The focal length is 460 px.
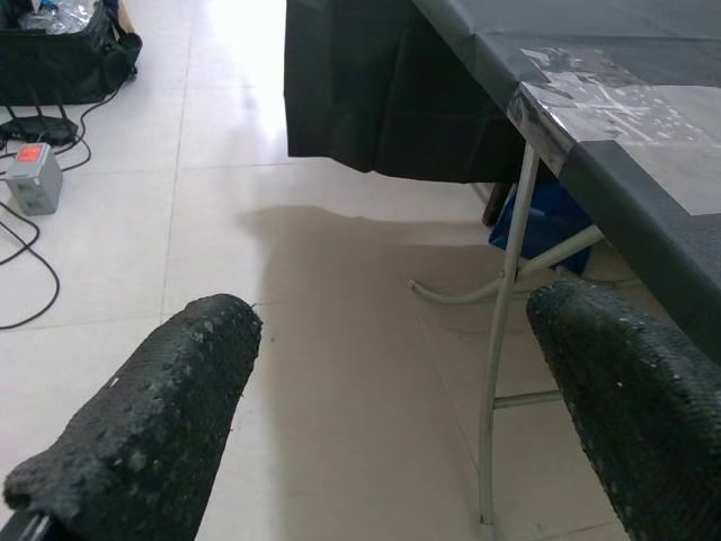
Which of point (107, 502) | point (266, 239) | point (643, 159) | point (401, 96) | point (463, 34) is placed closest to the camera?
point (107, 502)

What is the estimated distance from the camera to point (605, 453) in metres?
0.074

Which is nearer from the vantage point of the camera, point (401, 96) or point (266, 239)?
point (401, 96)

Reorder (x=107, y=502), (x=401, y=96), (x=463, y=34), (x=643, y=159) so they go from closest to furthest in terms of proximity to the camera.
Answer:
(x=107, y=502) → (x=643, y=159) → (x=463, y=34) → (x=401, y=96)

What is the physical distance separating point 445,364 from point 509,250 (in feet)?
1.149

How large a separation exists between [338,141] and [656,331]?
0.852m

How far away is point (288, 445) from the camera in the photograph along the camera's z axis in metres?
0.781

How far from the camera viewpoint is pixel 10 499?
5.3 centimetres

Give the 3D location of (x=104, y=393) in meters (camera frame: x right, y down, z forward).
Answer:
(-0.037, 0.017, 0.064)

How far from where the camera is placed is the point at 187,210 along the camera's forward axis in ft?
3.772

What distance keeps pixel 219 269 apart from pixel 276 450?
1.419 feet

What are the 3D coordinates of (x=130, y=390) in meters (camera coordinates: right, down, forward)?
(-0.032, 0.016, 0.062)

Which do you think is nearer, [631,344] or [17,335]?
[631,344]

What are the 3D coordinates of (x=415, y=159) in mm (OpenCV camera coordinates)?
(96, -222, 895)

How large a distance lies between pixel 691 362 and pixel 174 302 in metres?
0.987

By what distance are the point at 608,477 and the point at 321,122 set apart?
853 millimetres

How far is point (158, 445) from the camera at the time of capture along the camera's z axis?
0.060m

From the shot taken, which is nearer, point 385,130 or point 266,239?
point 385,130

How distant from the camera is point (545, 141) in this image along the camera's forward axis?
224 millimetres

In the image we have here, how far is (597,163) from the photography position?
0.642ft

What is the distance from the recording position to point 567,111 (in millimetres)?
225

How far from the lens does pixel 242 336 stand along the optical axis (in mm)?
92
